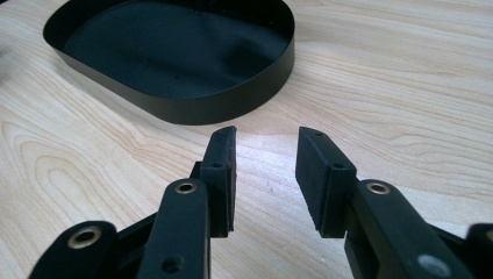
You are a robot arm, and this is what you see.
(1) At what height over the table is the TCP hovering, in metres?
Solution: Approx. 0.050 meters
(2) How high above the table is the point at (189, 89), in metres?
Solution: Approx. 0.000 meters
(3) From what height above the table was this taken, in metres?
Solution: Approx. 0.144 meters
